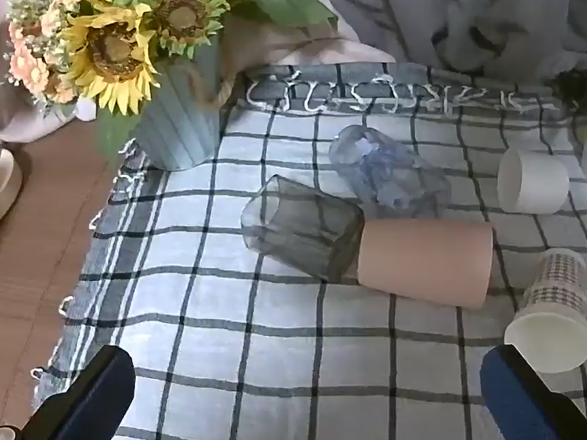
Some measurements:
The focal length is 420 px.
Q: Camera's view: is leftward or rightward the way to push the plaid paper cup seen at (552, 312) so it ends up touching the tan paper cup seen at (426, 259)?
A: leftward
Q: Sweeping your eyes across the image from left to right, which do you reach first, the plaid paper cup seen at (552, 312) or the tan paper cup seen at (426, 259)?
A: the tan paper cup
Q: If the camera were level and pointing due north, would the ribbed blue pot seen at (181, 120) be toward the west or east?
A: west
